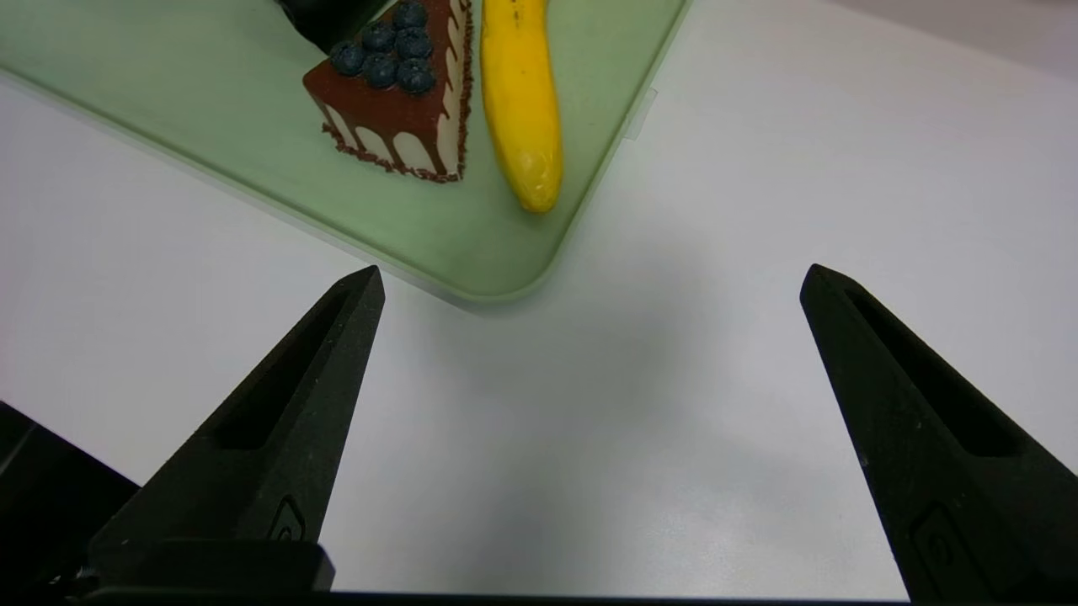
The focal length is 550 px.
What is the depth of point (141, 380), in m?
0.261
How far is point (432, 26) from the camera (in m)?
0.241
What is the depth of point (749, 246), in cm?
25.5
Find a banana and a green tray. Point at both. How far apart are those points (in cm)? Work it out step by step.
Banana: at (514, 51), depth ≈ 24.2 cm
Green tray: at (185, 68), depth ≈ 29.9 cm
Gap in the image plane ≈ 18.6 cm
Depth gap = 29.9 − 24.2 = 5.7 cm
Straight-line distance = √(gap in the image plane² + depth gap²) = √(18.6² + 5.7²) = 19.5 cm
